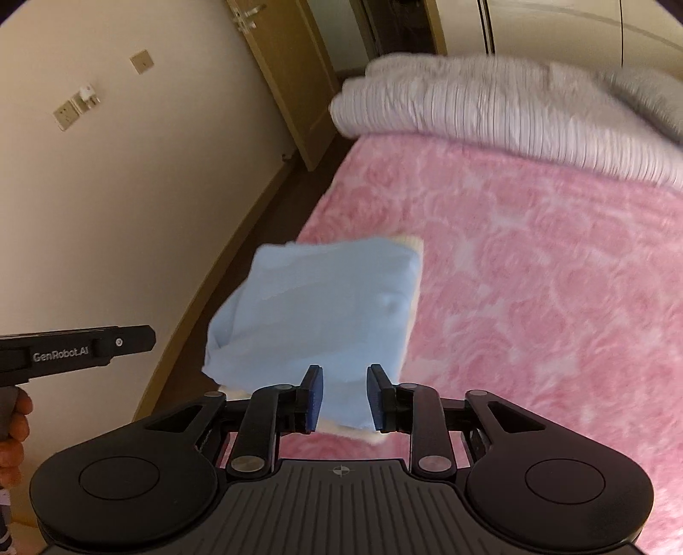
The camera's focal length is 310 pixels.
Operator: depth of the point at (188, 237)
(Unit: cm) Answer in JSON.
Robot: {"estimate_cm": 129.4}
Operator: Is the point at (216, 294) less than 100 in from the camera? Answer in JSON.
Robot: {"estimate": true}
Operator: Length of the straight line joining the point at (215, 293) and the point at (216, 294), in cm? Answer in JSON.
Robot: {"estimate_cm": 1.2}
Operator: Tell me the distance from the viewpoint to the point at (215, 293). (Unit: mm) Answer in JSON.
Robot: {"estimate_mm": 1471}
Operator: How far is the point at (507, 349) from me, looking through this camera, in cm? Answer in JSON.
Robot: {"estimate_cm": 37.9}
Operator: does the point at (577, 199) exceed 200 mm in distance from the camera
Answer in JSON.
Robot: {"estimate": true}
